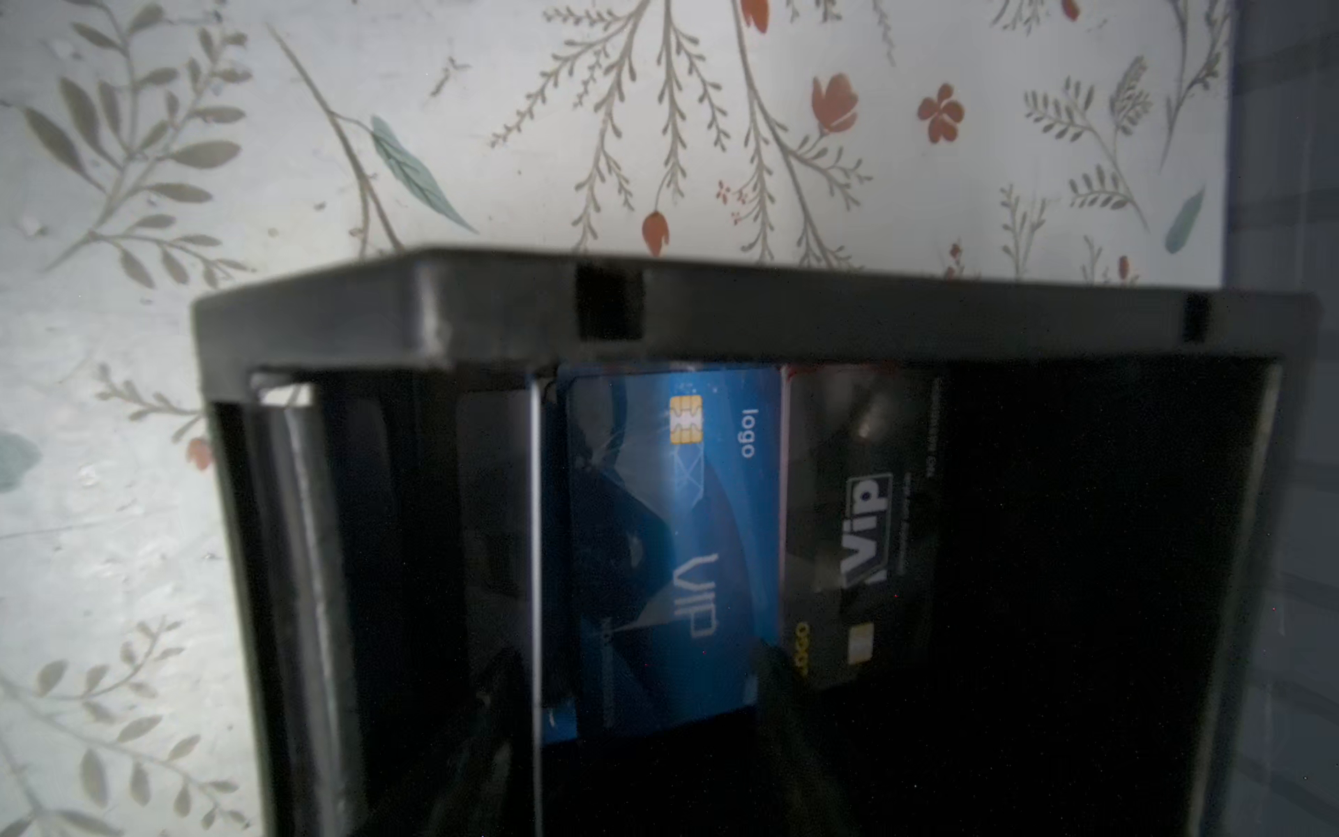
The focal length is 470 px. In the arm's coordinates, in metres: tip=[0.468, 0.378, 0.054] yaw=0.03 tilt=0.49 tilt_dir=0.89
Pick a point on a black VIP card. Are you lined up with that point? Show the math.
Black VIP card: at (855, 522)
Going straight down, the gripper lands at: (605, 587)
Offset right in the picture ≈ 0.065 m
Offset up in the picture ≈ 0.019 m
Picture right, in the arm's axes = (cos(yaw), sin(yaw)) = (cos(0.03), sin(0.03)) = (1.000, 0.030)
Picture up, in the arm's axes = (-sin(yaw), cos(yaw)) = (-0.030, 1.000)
Move = offset right × picture right + offset up × picture up = 0.065 × (1.000, 0.030) + 0.019 × (-0.030, 1.000) = (0.064, 0.021) m
New position = tip + move = (0.468, 0.378) + (0.064, 0.021) = (0.532, 0.399) m
Distance to move = √(0.064² + 0.021²) = 0.067 m
Lined up (within 0.02 m)? 0.067 ≥ 0.02, so no
